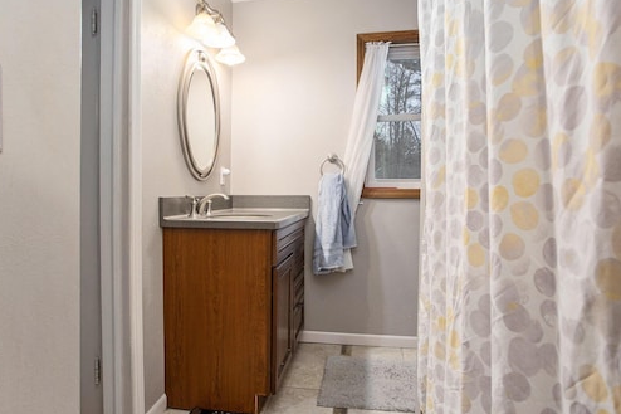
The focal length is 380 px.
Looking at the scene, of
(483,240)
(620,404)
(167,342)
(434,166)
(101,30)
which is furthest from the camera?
(167,342)

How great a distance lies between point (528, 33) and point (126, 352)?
1.70 meters

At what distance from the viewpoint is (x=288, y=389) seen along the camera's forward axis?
2.06 meters

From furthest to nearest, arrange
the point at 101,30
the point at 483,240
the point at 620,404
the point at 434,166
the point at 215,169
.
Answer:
the point at 215,169 → the point at 101,30 → the point at 434,166 → the point at 483,240 → the point at 620,404

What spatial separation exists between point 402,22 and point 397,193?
116 centimetres

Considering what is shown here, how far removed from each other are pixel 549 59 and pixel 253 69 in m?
2.39

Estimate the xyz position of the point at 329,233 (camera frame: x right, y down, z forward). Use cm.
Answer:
(12, 17, 252)

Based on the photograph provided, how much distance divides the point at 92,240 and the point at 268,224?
753mm

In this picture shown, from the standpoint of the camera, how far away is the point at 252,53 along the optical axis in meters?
2.73

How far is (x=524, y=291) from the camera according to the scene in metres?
0.67

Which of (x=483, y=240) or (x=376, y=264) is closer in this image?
(x=483, y=240)

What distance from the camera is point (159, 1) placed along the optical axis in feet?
5.58

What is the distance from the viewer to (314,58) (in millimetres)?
2682

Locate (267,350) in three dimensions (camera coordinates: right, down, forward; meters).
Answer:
(-0.20, 0.65, 1.72)

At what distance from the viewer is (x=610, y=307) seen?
51cm

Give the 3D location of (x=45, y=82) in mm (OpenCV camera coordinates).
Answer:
(-629, -296, 853)

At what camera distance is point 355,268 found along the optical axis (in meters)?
2.72

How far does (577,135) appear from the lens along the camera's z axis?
57 centimetres

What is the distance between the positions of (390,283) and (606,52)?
7.60ft

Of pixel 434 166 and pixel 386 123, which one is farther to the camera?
pixel 386 123

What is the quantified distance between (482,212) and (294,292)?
64.5 inches

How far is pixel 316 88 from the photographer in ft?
8.82

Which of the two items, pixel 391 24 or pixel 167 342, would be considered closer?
pixel 167 342
